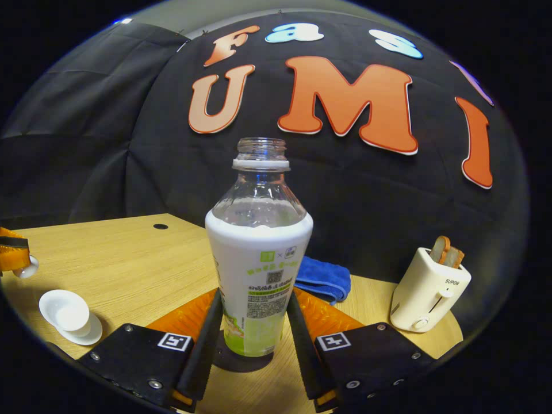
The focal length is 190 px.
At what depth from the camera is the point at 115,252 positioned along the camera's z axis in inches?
12.36

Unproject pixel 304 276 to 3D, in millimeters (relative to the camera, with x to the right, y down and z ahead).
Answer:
(67, 174, 378)

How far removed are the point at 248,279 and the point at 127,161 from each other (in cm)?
102.8

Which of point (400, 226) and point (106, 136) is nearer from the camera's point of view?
point (400, 226)

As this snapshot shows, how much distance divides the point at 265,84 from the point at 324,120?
230 millimetres

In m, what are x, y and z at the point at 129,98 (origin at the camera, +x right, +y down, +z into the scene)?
(-0.745, -0.683, 0.565)

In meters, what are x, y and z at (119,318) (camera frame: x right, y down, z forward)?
(-0.225, 0.190, 0.143)

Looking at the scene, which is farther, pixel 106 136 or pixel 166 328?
pixel 106 136

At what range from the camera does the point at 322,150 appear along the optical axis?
0.41 meters

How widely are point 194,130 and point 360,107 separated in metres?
0.56

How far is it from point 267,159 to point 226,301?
0.320ft

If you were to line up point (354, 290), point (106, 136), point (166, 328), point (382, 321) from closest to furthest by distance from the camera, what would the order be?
point (166, 328)
point (382, 321)
point (354, 290)
point (106, 136)

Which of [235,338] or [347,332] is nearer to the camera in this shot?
[347,332]

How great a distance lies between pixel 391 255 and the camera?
0.39 m

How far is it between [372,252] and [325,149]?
308 millimetres

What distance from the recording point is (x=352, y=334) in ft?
0.21

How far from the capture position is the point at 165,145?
0.65 metres

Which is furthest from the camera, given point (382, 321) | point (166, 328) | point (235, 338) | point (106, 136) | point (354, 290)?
point (106, 136)

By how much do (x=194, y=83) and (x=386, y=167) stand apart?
0.81 m

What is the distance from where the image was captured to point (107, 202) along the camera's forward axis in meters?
0.63

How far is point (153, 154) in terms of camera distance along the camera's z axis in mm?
681

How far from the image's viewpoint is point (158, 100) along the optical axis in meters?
0.64

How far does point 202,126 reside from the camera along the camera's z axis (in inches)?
21.95
